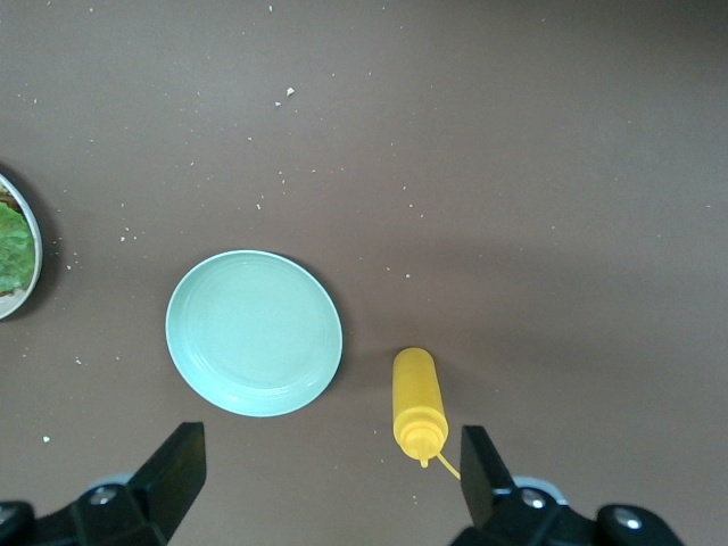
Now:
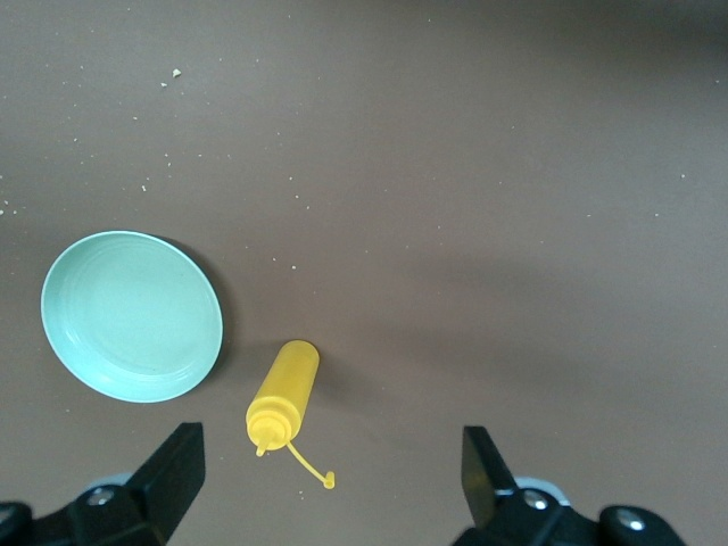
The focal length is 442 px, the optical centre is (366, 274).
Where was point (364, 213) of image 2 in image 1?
[479, 217]
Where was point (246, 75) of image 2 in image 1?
[359, 89]
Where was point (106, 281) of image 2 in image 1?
[223, 299]
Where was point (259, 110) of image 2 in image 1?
[373, 123]
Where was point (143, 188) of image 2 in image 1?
[258, 206]
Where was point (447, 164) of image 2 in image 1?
[563, 163]
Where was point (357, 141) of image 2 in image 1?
[471, 146]
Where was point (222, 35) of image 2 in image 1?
[335, 51]
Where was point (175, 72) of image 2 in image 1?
[289, 90]
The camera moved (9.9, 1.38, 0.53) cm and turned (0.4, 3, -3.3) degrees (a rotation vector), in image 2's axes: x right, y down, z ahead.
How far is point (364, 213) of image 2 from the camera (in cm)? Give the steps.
In image 1: (479, 217)
Lens distortion: small
Corrected for the turn = (479, 217) rotated by (-0.4, -3, 3.3) degrees = (458, 227)
Parallax in x = 458 − 364 = 94 px
Pixels from centre = 458 − 366 = 92 px
Depth = (focal length × move right − pixels from centre × move ahead) / parallax = (442 × 9.9 − 92 × 0.53) / 94 = (4375.8 − 48.76) / 94 = 4327.04 / 94 = 46.0 cm
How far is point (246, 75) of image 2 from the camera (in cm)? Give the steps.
In image 1: (359, 89)
Lens distortion: small
Corrected for the turn = (359, 89) rotated by (-0.4, -3, 3.3) degrees = (346, 92)
Parallax in x = 346 − 246 = 100 px
Pixels from centre = 346 − 366 = -20 px
Depth = (focal length × move right − pixels from centre × move ahead) / parallax = (442 × 9.9 − (-20) × 0.53) / 100 = (4375.8 − (-10.6)) / 100 = 4386.4 / 100 = 43.9 cm
